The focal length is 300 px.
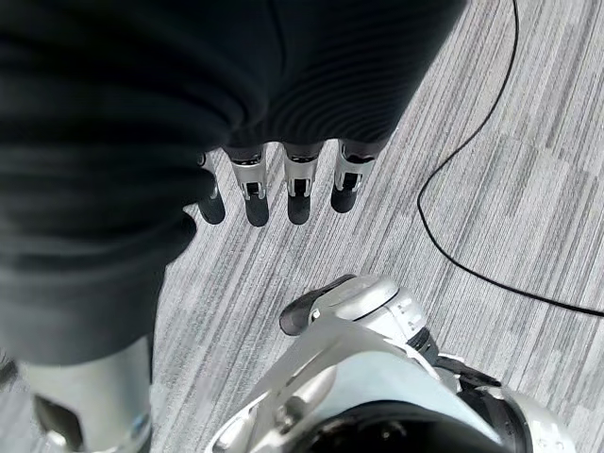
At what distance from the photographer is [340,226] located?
2.010ft

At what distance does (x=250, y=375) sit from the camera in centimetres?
60.4

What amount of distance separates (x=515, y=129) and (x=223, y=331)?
752 millimetres

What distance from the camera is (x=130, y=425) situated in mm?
96

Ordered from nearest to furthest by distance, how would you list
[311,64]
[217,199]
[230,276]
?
[311,64], [217,199], [230,276]

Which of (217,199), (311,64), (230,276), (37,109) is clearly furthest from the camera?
(230,276)

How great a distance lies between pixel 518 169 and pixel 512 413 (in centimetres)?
57.8

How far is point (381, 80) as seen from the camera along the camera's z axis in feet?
0.241

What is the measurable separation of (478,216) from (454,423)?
64.4cm

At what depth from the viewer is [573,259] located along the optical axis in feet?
2.120

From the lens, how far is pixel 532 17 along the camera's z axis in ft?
2.138

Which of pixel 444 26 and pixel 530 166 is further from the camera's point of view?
pixel 530 166

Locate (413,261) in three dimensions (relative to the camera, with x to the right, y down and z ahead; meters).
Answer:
(0.263, 0.044, 0.622)

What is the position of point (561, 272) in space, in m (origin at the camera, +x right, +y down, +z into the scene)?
(0.590, 0.068, 0.643)

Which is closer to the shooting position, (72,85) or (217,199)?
(72,85)

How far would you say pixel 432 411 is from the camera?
0.108 meters

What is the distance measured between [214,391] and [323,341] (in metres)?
0.511

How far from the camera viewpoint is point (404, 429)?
100mm

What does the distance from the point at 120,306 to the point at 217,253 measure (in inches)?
21.27

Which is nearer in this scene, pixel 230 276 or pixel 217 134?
pixel 217 134

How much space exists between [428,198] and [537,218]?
0.805ft

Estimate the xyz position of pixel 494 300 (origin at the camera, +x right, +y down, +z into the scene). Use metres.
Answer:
(0.434, 0.126, 0.630)

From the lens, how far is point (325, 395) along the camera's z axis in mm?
124
